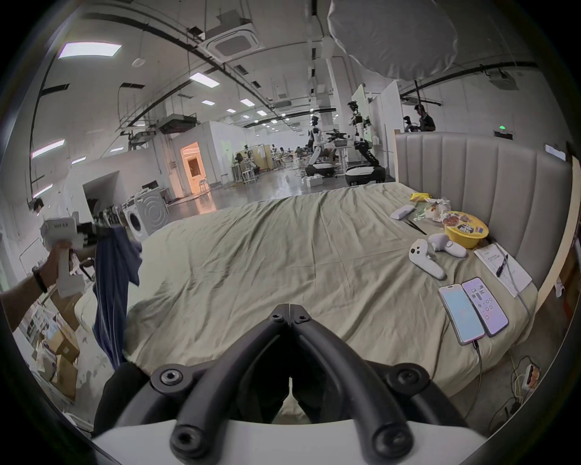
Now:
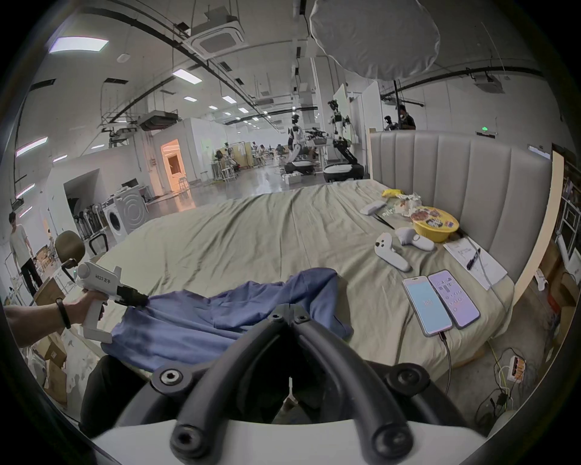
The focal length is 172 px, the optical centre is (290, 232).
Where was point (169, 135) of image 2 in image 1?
[188, 138]
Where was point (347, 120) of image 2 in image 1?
[367, 121]
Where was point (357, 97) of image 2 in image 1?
[376, 98]
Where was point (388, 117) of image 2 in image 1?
[407, 117]
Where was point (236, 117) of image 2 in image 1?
[255, 120]
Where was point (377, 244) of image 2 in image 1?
[412, 251]
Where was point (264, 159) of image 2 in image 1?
[283, 161]
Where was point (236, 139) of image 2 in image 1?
[255, 142]
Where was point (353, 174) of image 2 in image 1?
[375, 176]
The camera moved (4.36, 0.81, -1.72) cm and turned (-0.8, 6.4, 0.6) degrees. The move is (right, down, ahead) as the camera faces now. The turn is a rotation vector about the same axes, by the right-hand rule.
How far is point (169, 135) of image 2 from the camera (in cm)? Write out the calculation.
Match in image 1: (188, 138)
Lens distortion: too large to triangulate
Depth by eye ≈ 540.9 cm
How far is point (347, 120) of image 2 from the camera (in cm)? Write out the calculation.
Match in image 1: (367, 121)
Lens distortion: too large to triangulate
Depth by eye ≈ 238.6 cm
